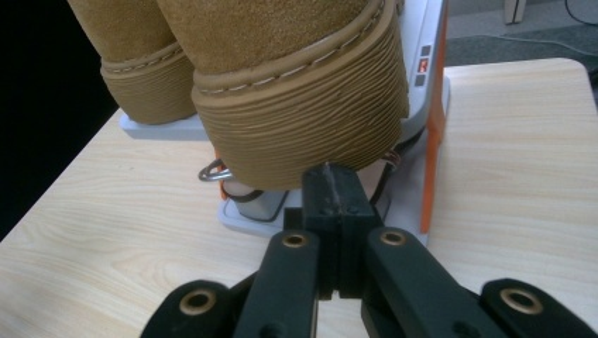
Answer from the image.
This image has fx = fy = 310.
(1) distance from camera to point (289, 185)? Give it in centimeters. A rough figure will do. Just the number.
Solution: 15
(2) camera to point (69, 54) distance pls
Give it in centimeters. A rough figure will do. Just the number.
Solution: 112
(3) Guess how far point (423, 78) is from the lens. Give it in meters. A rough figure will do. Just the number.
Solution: 0.16
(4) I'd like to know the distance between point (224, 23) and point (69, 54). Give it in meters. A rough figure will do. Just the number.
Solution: 1.35
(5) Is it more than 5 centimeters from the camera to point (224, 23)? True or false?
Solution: True.
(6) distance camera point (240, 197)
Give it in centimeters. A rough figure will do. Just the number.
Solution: 32
